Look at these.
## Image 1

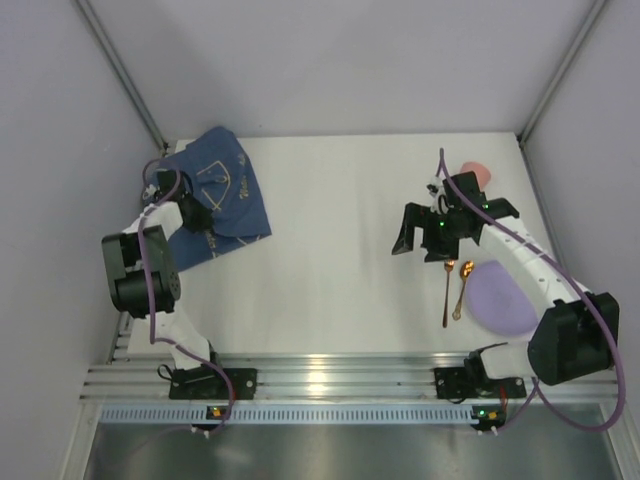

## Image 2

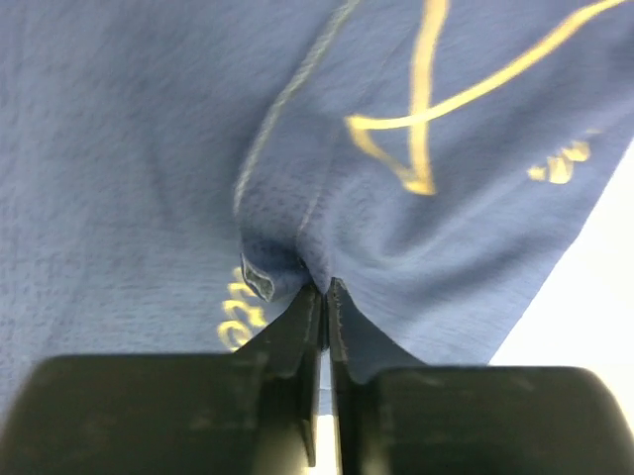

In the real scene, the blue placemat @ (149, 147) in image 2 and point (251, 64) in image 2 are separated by 4.5 centimeters, point to point.
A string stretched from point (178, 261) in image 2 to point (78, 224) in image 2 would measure 3.7 centimeters.
